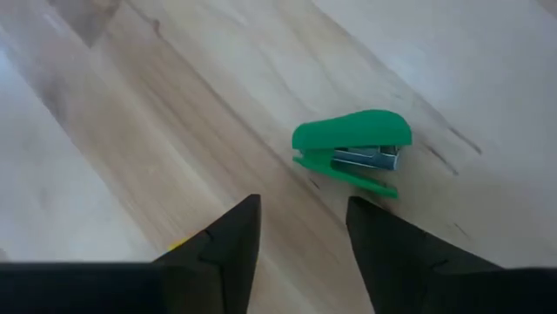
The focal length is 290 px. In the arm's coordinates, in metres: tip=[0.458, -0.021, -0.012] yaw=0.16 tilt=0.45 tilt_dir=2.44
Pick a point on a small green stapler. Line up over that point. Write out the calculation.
Small green stapler: at (352, 152)
Spot straight below the gripper: (306, 206)
Error right in the image ≈ 0.017 m
Error up in the image ≈ 0.020 m
Image right, in the arm's axes = (cos(yaw), sin(yaw)) = (cos(0.16), sin(0.16)) = (0.987, 0.159)
Image up, in the arm's axes = (-sin(yaw), cos(yaw)) = (-0.159, 0.987)
Move = error right * image right + error up * image up = 0.017 * (0.987, 0.159) + 0.020 * (-0.159, 0.987) = (0.014, 0.022) m
Target = tip + move = (0.458, -0.021) + (0.014, 0.022) = (0.472, 0.001) m
Length of the move = sqrt(0.014^2 + 0.022^2) = 0.026 m
Lined up before moving (within 0.02 m)? 0.026 >= 0.02, so no
